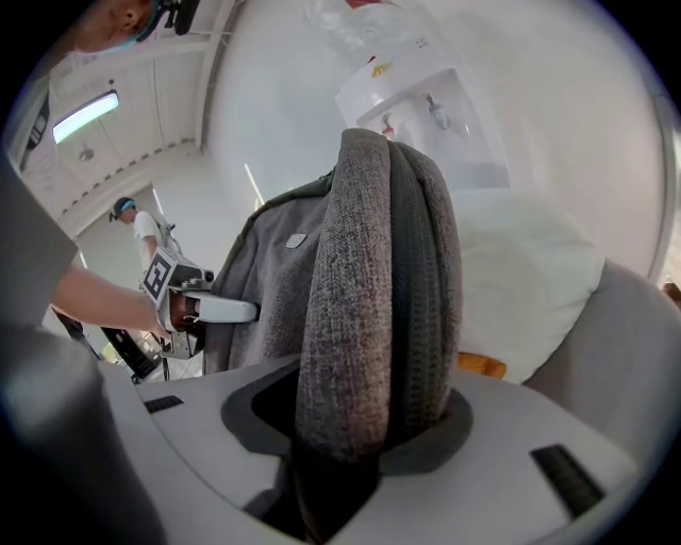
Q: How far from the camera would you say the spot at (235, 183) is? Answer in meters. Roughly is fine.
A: 1.7 m
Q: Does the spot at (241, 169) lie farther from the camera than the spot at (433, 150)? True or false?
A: true
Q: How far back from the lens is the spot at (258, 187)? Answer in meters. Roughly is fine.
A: 1.4 m
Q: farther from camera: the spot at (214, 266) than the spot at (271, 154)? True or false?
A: true
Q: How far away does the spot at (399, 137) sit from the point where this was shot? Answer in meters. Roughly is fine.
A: 0.3 m
